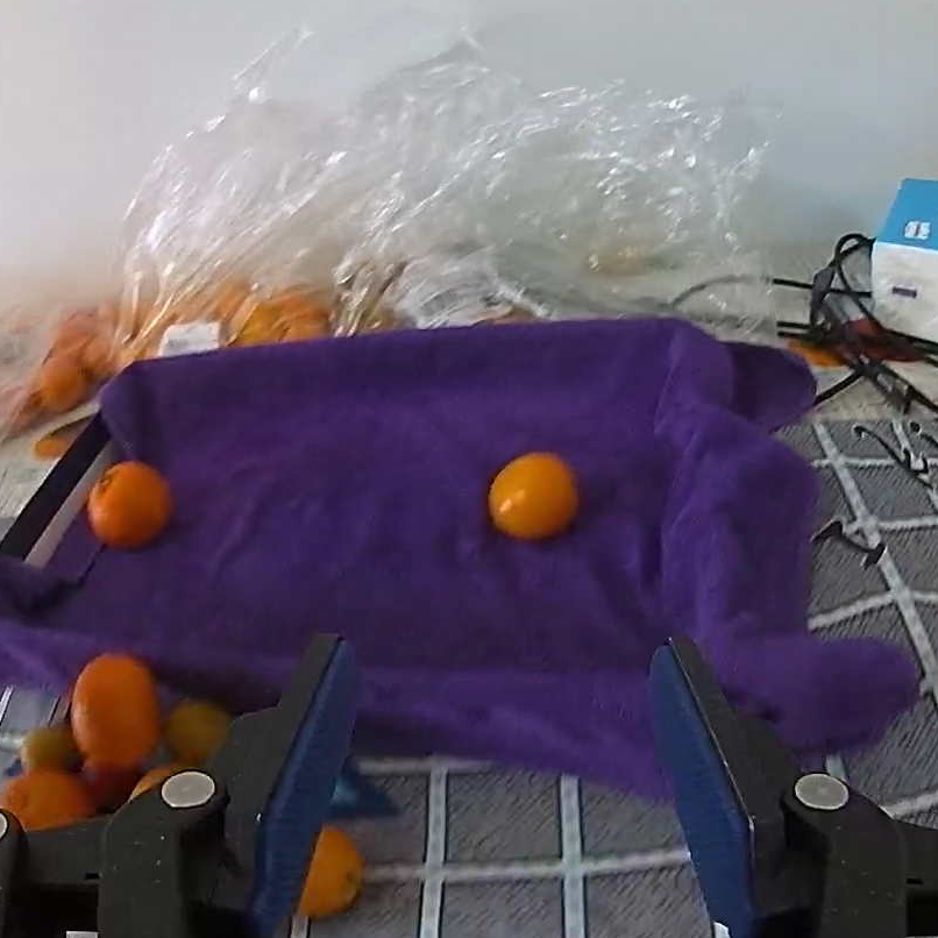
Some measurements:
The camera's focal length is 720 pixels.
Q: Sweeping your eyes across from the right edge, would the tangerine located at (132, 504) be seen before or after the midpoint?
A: after
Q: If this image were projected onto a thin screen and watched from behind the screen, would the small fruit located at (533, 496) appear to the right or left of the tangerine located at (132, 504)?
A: left
